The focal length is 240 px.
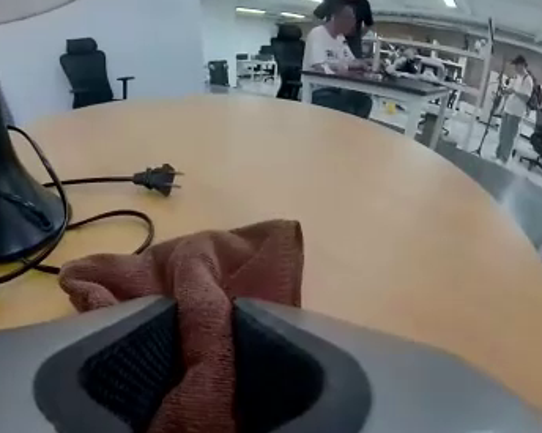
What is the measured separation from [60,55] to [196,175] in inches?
95.06

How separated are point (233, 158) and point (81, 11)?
2.541 metres

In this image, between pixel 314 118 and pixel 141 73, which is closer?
pixel 314 118

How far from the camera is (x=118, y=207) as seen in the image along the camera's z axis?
0.590ft

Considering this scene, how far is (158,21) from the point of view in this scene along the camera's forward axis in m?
1.855

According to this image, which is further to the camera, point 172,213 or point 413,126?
point 413,126

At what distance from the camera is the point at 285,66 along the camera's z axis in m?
1.782

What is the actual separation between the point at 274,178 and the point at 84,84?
2.333 meters

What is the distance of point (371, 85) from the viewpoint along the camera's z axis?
1.179m

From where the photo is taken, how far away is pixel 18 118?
1185 millimetres

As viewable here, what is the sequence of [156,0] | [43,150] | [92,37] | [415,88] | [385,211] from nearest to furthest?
[385,211] < [43,150] < [415,88] < [92,37] < [156,0]

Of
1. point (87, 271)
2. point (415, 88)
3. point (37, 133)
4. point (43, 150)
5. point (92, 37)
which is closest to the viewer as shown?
point (87, 271)

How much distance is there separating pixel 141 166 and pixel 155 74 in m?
2.671

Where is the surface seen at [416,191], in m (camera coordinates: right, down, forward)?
(0.161, -0.024, 0.255)

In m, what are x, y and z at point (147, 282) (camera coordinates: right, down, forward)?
(-0.061, 0.035, 0.109)

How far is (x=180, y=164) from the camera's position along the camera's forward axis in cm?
25.9

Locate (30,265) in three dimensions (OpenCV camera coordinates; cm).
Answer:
(-15.4, 4.0, 10.7)

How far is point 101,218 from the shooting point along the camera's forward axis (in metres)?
0.162

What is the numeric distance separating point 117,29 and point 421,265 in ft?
9.181

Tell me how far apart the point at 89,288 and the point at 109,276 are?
0.041 feet

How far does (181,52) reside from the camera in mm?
2269

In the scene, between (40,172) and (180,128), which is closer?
(40,172)

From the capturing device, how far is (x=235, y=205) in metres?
0.205
